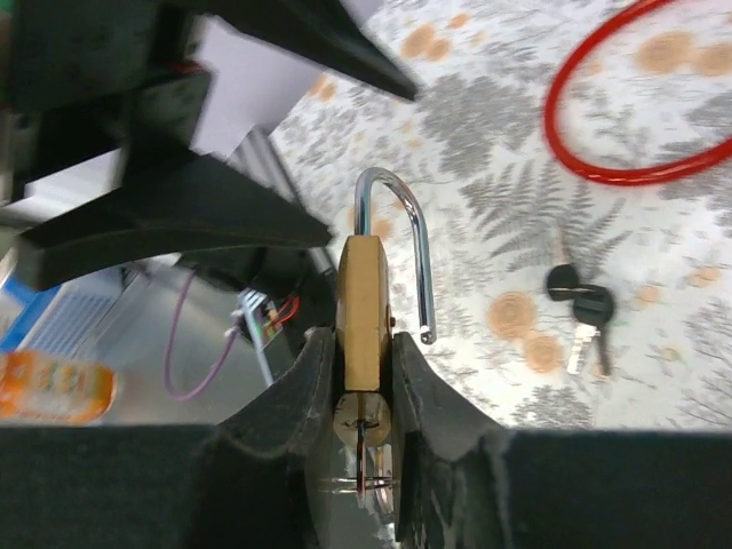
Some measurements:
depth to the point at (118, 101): 171 mm
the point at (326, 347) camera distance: 126 mm
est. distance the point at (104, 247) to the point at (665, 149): 371 mm
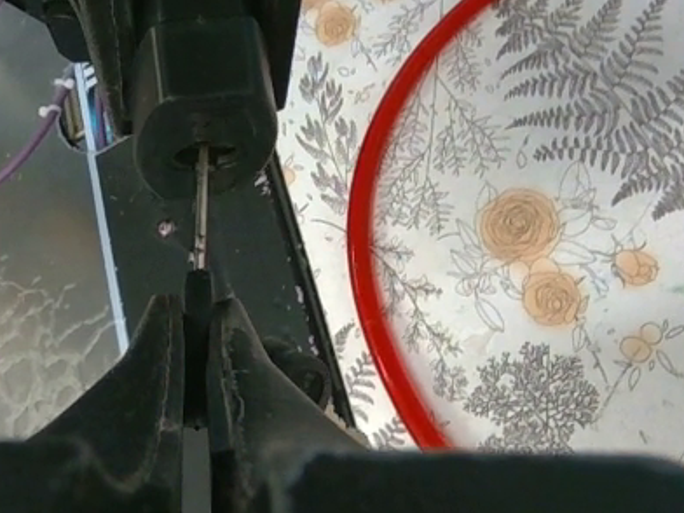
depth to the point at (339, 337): 428 mm
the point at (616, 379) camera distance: 377 mm
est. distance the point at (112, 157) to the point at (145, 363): 444 mm
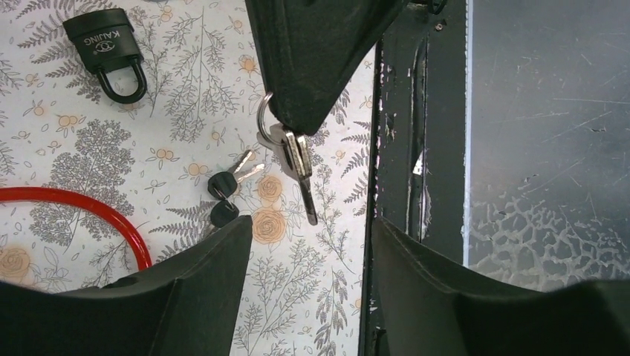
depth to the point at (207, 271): 90 mm
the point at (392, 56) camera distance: 400 mm
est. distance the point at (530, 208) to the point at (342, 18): 446 mm
